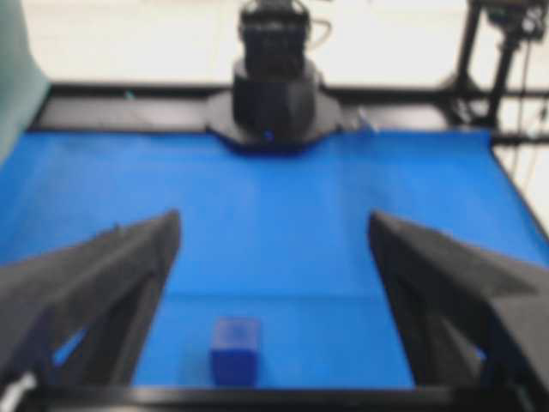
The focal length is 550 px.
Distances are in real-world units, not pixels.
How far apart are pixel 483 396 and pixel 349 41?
2.65m

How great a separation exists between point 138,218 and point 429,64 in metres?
1.98

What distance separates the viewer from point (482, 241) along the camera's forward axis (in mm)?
603

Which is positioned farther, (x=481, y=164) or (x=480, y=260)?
(x=481, y=164)

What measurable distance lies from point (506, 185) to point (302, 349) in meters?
0.38

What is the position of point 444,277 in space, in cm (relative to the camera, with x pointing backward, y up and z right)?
(-10.7, -1.5, 3.5)

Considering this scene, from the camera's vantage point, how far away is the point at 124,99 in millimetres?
908

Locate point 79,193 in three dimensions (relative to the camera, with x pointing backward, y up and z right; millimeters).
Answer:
(-674, 11, -230)

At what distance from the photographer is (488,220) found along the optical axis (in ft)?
2.08

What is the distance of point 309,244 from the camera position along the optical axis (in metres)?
0.60

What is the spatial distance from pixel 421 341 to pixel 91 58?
2.95 metres

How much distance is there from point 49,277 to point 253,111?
2.171ft

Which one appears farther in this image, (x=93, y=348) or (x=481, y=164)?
(x=481, y=164)

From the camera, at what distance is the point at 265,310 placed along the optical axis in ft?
1.70

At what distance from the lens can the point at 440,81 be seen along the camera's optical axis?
0.93m

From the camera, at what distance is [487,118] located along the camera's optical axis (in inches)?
33.13

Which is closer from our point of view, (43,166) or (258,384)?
(258,384)

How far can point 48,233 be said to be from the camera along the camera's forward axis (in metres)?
0.61

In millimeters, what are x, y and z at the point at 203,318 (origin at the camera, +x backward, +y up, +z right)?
(-508, -108, -57)

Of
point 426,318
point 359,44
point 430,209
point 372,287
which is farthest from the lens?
point 359,44

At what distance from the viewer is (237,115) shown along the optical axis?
77.8 cm

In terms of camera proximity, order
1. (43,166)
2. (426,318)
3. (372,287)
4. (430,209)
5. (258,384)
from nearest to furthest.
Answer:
(426,318)
(258,384)
(372,287)
(430,209)
(43,166)

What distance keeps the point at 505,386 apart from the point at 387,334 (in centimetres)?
42.4
